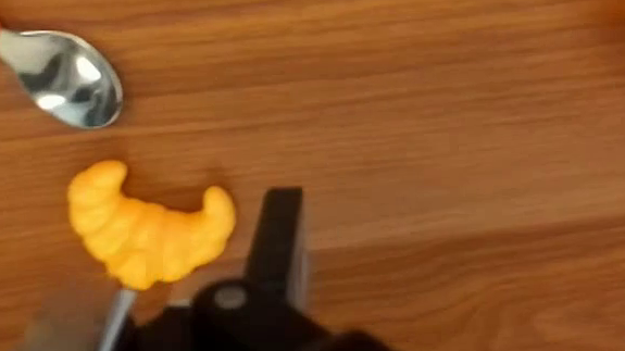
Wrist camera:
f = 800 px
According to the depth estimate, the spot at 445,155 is 33.0 centimeters from the camera.
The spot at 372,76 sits 31.6 centimeters from the camera.
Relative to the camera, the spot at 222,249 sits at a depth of 33.6 centimeters.
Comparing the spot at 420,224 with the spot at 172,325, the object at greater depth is the spot at 420,224.
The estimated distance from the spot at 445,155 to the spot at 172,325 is 22.7 centimeters.
